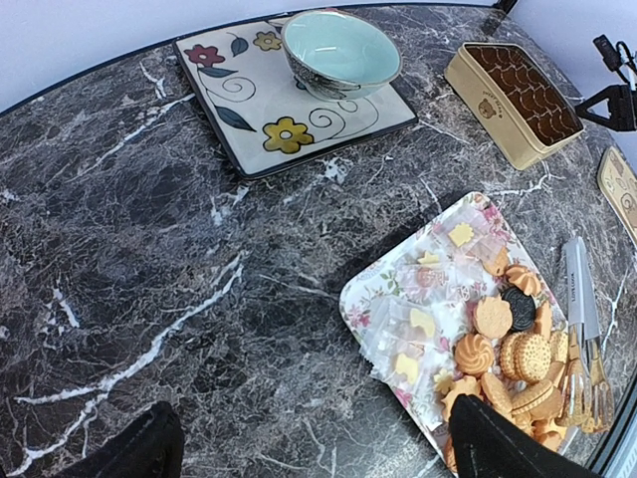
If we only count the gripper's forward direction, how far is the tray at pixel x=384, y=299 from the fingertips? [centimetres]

17 centimetres

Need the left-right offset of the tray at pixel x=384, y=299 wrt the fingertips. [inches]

right 2 inches

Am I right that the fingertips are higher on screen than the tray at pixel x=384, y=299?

no

